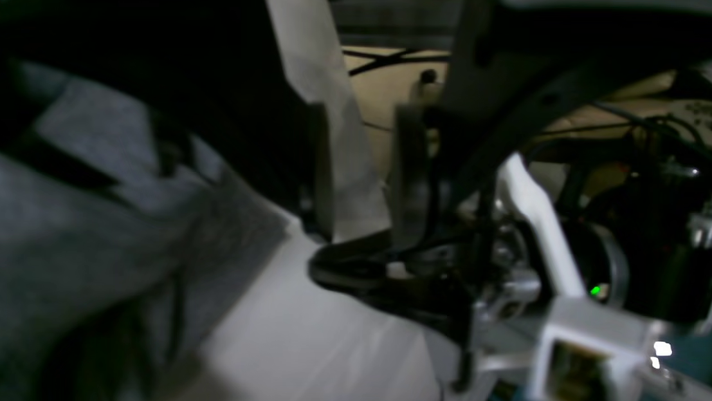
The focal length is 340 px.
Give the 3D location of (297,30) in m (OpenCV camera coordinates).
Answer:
(-0.032, -0.093, 0.190)

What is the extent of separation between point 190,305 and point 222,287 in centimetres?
2.1

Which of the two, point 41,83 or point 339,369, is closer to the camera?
point 41,83

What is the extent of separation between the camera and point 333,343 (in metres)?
0.339

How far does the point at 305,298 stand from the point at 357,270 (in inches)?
3.81

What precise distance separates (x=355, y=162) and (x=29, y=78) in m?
0.178

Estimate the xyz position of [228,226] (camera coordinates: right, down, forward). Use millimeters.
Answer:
(-73, 15, 198)

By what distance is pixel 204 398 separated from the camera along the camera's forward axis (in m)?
0.241

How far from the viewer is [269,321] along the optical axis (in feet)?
0.853

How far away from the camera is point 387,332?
16.83 inches

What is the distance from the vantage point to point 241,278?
220 millimetres

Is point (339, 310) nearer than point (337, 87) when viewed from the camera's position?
No

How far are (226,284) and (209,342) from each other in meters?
0.044

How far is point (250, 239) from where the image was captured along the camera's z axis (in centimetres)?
21.3

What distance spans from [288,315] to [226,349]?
5.1cm

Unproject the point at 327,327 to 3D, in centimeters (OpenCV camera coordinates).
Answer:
(-2.7, 11.8, 32.3)

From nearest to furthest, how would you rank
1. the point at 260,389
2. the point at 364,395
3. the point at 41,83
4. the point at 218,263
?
the point at 41,83
the point at 218,263
the point at 260,389
the point at 364,395

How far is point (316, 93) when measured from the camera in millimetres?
213

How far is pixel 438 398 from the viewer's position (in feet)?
2.352

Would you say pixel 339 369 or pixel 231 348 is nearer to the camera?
pixel 231 348

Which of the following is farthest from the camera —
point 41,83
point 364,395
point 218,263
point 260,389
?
point 364,395

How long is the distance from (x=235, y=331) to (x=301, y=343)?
80 millimetres

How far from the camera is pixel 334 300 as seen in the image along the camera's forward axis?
12.51 inches
